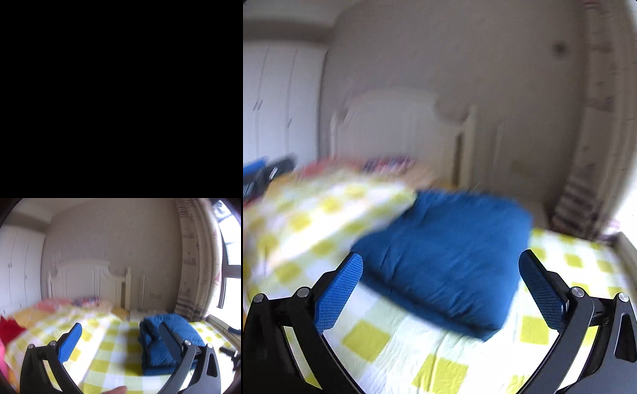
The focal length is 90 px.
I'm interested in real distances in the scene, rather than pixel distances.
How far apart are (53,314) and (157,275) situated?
126.3 cm

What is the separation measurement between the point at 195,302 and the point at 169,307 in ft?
1.832

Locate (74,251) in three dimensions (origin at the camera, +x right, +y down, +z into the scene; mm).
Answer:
(-756, -770, 1295)

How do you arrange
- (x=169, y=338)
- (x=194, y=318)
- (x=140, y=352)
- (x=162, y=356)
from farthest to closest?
1. (x=194, y=318)
2. (x=140, y=352)
3. (x=162, y=356)
4. (x=169, y=338)

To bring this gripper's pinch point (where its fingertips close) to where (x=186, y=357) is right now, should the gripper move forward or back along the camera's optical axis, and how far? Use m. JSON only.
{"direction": "back", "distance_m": 0.086}

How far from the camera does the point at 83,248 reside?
1266 mm

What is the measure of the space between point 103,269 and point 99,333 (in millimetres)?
1004

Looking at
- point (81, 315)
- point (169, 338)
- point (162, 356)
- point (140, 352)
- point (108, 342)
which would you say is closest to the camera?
point (169, 338)

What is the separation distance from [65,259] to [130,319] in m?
1.461

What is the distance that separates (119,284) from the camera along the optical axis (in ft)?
4.122

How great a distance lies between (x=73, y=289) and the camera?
137.6 centimetres

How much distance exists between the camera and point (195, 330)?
0.923ft

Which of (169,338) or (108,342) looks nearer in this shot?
(169,338)

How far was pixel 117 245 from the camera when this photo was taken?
3.913 feet

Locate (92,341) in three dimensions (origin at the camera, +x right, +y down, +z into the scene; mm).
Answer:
(-119, 191, 358)

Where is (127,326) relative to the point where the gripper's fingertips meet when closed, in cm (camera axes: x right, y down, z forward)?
(4.7, 14.3, 41.4)

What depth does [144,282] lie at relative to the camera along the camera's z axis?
124.1 centimetres

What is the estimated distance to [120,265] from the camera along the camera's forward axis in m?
1.241

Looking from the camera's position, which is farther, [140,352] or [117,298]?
[117,298]

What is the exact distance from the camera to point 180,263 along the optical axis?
1.093 m

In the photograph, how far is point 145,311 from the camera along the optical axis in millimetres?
1212

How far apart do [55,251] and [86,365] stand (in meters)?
1.931

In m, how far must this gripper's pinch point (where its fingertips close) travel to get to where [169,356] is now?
0.202

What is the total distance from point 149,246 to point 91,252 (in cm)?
87.0

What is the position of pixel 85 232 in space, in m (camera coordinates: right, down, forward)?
(-0.561, -1.091, 1.205)

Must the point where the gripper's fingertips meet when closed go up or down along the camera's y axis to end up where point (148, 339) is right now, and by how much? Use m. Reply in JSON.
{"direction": "down", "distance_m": 0.118}
